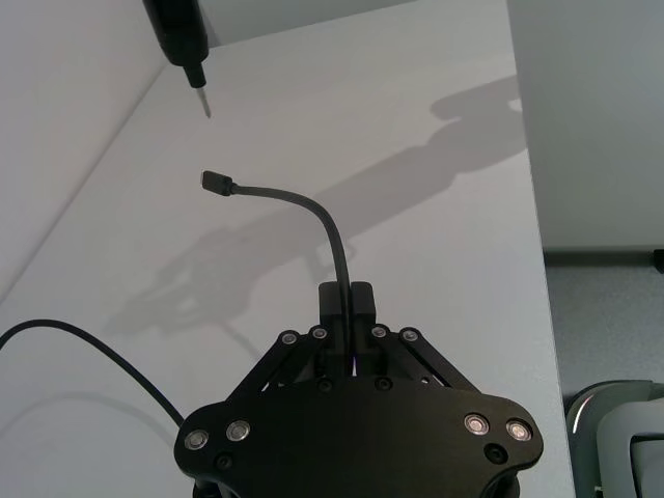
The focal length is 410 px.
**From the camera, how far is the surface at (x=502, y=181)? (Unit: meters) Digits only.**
0.363

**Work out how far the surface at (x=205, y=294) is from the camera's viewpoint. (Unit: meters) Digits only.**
0.374

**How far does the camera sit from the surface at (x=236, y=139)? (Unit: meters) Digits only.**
0.540

